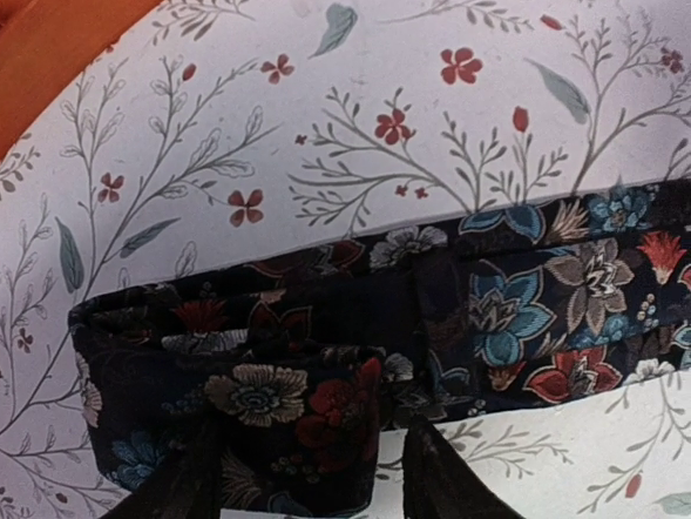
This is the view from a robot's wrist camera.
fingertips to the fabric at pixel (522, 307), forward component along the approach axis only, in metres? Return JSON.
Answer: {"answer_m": 0.021}
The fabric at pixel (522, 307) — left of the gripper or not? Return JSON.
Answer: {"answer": false}
